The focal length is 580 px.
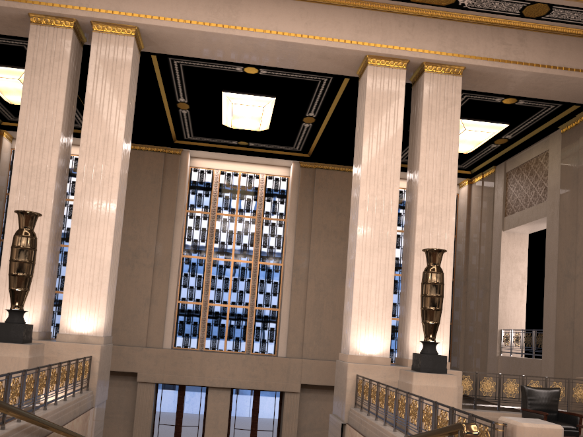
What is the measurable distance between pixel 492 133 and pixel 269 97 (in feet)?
17.0

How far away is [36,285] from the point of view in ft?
30.4

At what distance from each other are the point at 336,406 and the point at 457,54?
655 cm

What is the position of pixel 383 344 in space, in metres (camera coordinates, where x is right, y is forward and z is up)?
(1.56, 9.73, -2.14)

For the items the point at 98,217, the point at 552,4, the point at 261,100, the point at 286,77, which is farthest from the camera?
the point at 261,100

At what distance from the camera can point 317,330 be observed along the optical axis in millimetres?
16302

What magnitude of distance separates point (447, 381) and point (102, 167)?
6.45 meters

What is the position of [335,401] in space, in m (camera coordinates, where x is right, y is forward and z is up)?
(0.78, 9.96, -3.20)

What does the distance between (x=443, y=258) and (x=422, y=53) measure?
3.62 m

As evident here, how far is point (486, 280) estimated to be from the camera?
15886mm

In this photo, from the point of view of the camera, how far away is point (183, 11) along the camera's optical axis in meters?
10.2

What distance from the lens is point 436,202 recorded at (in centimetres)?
1031

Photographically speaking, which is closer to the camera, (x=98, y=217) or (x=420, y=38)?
(x=98, y=217)

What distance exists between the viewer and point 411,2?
10.6m

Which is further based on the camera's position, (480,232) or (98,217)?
(480,232)

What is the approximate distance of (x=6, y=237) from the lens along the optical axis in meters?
9.34

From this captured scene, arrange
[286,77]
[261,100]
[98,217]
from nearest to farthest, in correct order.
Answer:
1. [98,217]
2. [286,77]
3. [261,100]

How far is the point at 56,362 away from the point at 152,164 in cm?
869

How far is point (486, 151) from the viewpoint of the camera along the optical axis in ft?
51.2

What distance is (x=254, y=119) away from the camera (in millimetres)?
14003

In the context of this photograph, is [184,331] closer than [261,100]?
No

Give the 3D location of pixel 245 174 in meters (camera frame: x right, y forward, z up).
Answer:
(-1.36, 17.59, 1.30)

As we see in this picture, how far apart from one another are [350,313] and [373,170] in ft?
8.24
